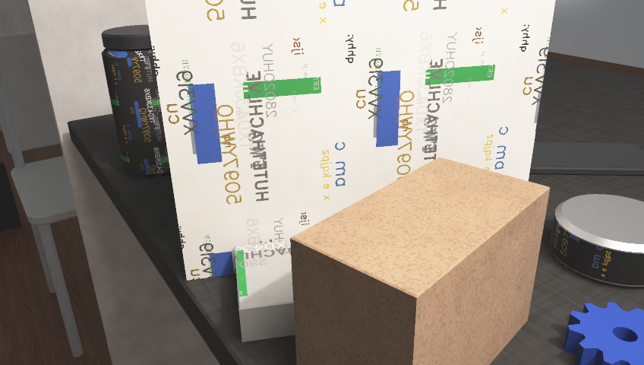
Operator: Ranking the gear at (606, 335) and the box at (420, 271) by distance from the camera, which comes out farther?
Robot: The gear
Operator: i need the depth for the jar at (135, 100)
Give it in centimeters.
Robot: 52.6 cm
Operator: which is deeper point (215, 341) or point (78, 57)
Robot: Point (78, 57)
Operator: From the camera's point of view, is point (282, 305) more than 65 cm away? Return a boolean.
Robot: False
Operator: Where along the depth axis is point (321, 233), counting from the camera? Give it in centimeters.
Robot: 26.3 cm
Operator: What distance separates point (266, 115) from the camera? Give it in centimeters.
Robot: 35.5 cm
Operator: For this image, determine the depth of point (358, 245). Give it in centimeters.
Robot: 25.2 cm
